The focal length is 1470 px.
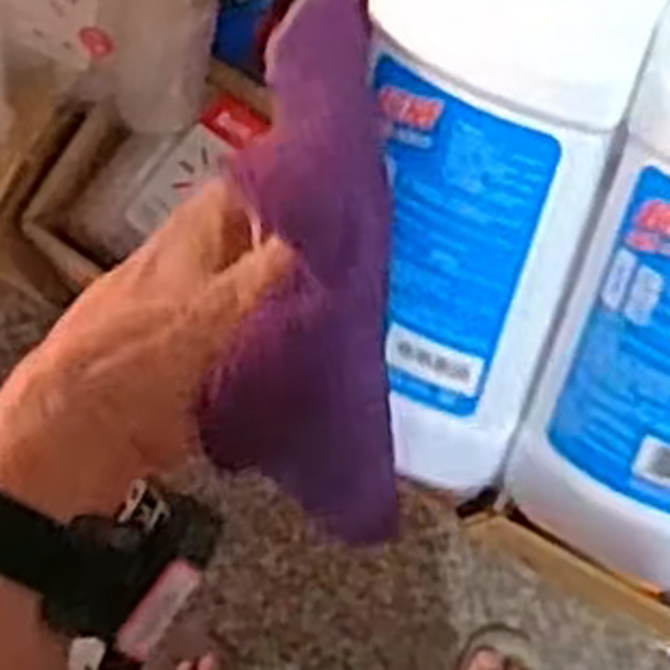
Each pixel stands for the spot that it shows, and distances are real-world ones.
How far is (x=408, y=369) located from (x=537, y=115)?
0.326 feet

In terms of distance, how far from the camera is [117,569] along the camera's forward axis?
495 millimetres

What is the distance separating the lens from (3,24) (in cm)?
116.2

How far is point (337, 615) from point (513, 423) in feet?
3.423

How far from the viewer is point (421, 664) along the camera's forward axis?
1480 mm

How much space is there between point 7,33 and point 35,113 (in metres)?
0.081

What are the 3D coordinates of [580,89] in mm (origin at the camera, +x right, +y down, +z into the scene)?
(66, -66, 396)

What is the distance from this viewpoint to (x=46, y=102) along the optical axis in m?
1.229

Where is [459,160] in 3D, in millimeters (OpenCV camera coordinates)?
(36, -50, 418)

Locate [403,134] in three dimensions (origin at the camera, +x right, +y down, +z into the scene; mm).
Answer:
(20, -58, 424)

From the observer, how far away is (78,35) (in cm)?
115.6

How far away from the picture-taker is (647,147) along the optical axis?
0.399 metres

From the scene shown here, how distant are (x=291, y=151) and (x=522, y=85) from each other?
0.216 ft

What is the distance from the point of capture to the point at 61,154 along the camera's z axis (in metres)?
1.260

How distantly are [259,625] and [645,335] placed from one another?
1.105 metres

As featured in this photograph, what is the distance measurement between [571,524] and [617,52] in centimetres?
17.0

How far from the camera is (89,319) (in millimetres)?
451

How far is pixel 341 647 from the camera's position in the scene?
1485 millimetres
